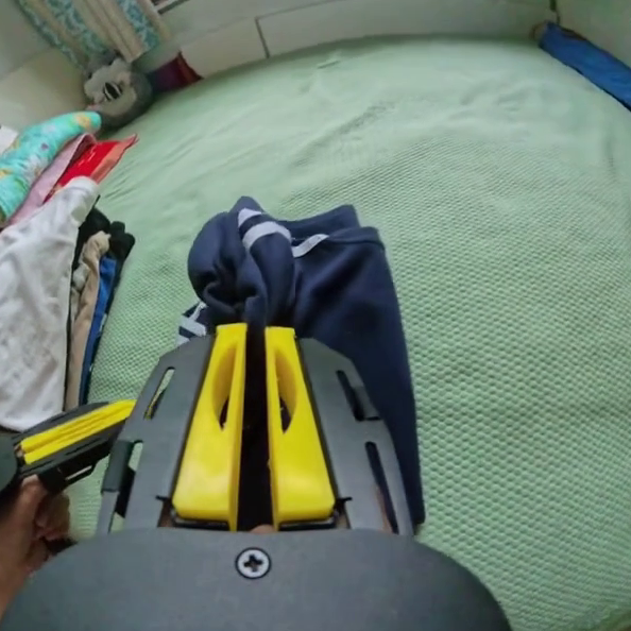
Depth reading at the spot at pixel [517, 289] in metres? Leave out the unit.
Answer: 0.245
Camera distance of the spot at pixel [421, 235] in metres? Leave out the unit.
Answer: 0.302
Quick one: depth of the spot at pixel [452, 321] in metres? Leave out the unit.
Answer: 0.248
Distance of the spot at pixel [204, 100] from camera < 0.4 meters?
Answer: no
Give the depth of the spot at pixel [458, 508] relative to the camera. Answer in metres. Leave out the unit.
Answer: 0.175
